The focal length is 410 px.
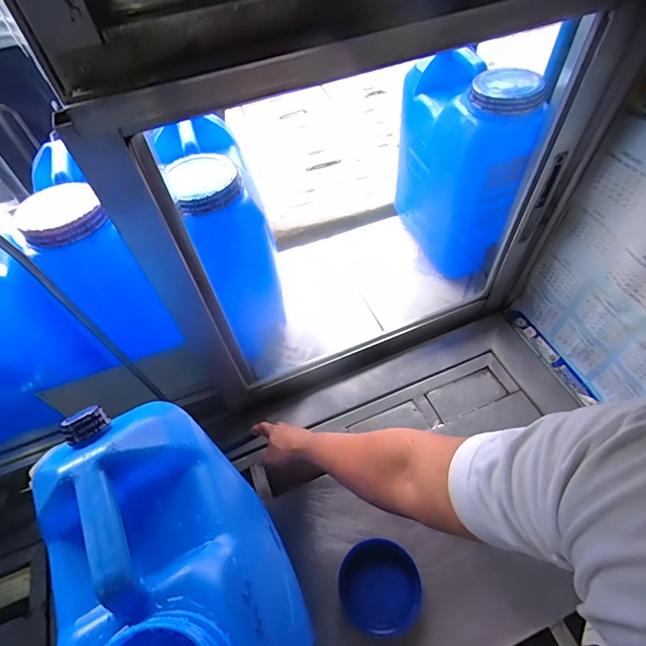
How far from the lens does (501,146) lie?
77.0 cm

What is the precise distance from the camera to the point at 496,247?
3.223 ft

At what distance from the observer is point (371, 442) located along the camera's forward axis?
0.494 m

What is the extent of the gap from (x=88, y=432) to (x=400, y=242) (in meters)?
0.917

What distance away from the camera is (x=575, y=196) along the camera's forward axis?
0.728 meters

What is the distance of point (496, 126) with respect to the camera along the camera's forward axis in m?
0.729

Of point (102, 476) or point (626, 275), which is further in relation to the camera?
point (626, 275)

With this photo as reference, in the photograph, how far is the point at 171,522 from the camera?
390 millimetres

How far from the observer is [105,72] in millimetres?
353

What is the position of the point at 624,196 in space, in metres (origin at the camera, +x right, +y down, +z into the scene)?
(0.480, -0.201, 0.648)

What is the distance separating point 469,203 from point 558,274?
25.0 cm

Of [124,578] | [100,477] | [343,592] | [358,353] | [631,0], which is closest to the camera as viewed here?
[124,578]

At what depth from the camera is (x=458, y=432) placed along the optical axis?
0.799 metres

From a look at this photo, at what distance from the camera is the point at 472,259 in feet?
3.480

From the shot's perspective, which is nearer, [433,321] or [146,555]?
[146,555]

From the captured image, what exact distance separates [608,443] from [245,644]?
29.6 centimetres

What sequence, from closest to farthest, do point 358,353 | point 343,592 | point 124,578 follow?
point 124,578 → point 343,592 → point 358,353

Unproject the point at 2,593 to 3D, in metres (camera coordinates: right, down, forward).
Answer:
(-0.572, 0.483, 0.726)

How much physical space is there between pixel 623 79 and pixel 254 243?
0.612 m

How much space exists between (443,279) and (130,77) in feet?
2.791

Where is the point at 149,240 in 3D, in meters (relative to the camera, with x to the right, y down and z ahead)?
(-0.200, -0.095, 0.469)

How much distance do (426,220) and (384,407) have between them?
0.500m
